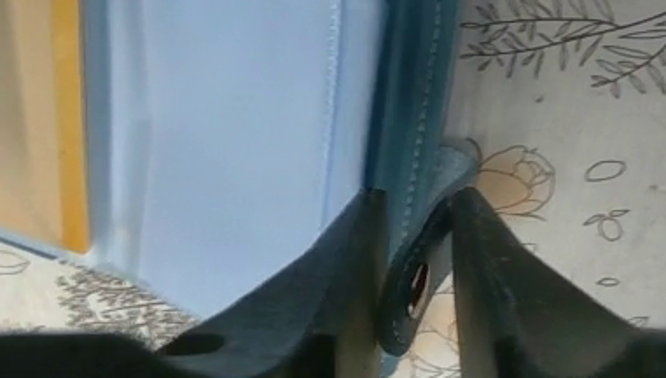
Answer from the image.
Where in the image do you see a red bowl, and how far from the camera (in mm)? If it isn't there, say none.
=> none
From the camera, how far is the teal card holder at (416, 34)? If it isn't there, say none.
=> 148 mm
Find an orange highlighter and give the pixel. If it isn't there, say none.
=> none
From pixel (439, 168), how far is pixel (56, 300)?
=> 132 mm
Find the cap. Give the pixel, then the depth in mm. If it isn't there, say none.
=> none
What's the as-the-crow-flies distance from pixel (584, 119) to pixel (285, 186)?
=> 65 mm
